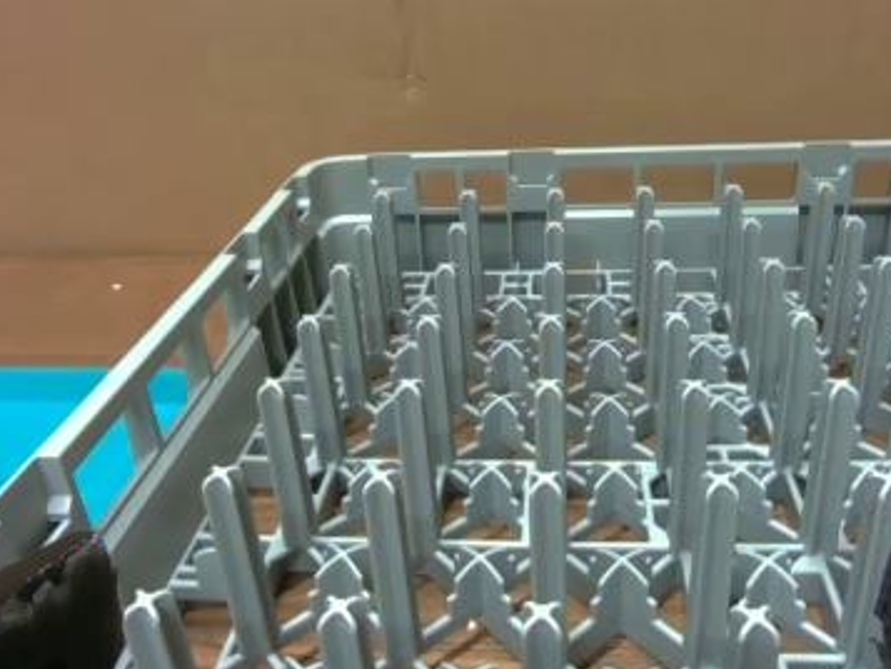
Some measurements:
[INFO] range to the dish rack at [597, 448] from gripper tips: 30.0 cm
